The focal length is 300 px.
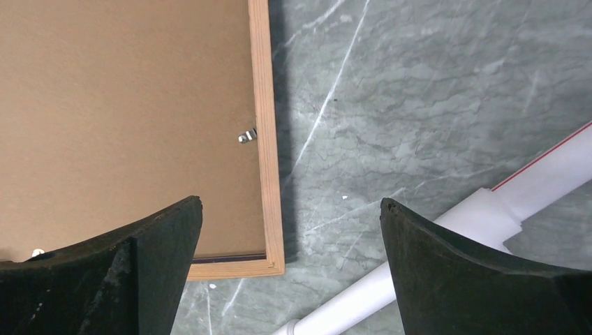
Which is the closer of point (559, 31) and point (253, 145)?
point (559, 31)

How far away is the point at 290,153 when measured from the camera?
25.7 centimetres

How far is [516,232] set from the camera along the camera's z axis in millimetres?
183

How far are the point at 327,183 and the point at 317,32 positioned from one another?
0.119m

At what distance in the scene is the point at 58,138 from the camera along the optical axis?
269 mm

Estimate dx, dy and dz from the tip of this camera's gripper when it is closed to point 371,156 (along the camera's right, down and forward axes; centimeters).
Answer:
(5.9, -2.6, 8.4)

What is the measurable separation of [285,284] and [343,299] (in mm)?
62

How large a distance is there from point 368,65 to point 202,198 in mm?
178

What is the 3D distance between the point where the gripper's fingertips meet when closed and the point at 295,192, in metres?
0.111

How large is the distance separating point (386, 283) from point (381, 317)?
52mm

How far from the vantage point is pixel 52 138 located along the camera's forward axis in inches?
10.60

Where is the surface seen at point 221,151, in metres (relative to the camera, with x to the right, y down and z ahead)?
(-0.069, -0.013, 0.263)

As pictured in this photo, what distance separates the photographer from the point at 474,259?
74 millimetres

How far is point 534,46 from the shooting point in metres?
0.188

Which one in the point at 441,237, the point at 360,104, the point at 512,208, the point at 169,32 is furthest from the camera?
the point at 169,32

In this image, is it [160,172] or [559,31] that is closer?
[559,31]

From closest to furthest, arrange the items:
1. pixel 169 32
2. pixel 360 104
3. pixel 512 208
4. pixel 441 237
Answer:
pixel 441 237, pixel 512 208, pixel 360 104, pixel 169 32

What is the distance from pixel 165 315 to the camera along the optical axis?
0.362 feet

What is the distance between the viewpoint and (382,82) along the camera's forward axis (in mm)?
222

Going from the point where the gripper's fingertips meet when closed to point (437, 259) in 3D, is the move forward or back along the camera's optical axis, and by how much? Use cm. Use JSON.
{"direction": "back", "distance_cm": 6.3}

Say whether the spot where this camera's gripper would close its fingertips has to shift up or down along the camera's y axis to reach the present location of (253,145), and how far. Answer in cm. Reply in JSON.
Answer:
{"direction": "up", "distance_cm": 3.6}

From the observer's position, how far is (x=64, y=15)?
26.1 cm

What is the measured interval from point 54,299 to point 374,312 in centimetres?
21.5

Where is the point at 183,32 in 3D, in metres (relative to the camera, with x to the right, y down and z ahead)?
(-0.100, -0.113, 0.253)

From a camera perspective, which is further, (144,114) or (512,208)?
(144,114)

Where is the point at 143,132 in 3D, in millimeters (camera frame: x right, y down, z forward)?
(-140, -29, 266)

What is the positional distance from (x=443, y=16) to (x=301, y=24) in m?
0.102
